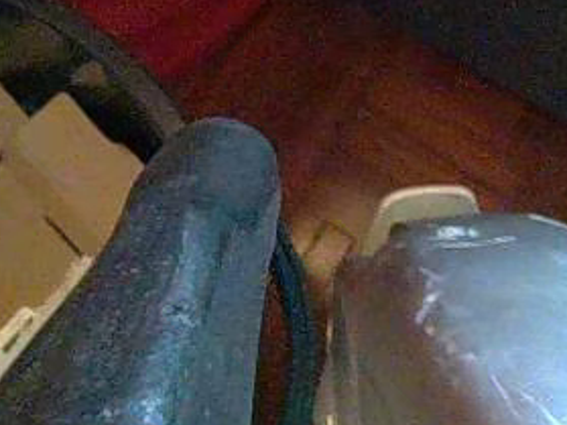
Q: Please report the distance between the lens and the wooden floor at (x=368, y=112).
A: 58.7 centimeters
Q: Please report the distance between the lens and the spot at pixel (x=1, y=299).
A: 41.1 centimeters
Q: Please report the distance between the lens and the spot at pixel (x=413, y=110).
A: 58.1 centimeters
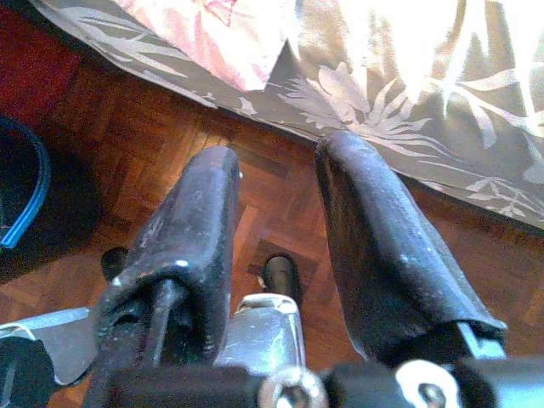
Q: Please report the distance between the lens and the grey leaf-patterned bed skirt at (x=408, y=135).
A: 33.6 centimeters
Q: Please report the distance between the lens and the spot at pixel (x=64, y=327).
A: 39.1 centimeters
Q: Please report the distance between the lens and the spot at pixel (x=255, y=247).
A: 70.0 centimeters
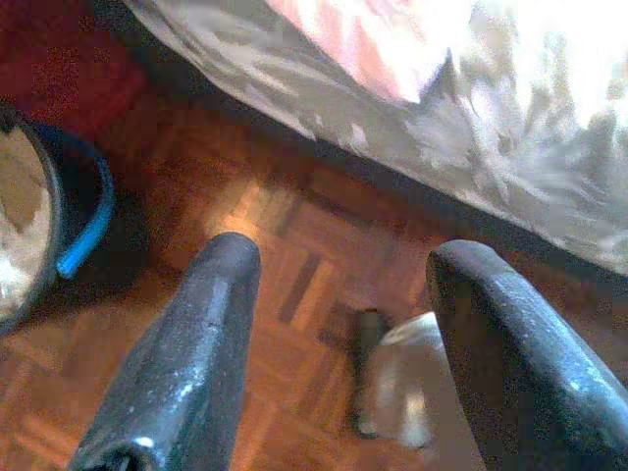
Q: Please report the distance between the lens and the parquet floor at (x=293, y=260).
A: 68.6 centimeters
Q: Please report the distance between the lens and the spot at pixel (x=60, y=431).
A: 70.0 centimeters
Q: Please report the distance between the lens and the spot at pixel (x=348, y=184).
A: 68.9 centimeters
